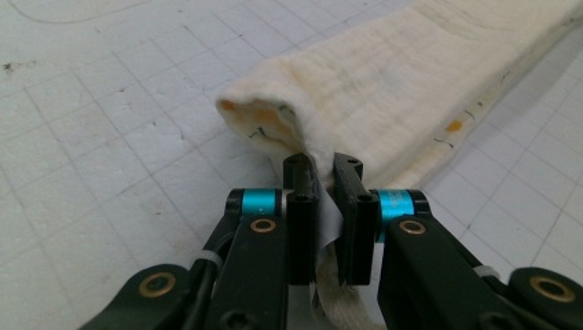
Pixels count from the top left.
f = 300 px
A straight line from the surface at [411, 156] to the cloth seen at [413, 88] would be 3.6 centimeters long.
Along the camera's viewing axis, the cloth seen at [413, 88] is 13.4 centimeters out.
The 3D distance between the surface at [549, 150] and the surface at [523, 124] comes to 1.7 centimeters.
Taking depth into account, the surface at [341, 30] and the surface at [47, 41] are 15.4 centimeters apart.
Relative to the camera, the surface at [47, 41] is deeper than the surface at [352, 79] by 2.1 centimeters.
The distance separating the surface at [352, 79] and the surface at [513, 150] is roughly 8.5 centimeters.
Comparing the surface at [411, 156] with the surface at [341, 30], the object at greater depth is the surface at [341, 30].
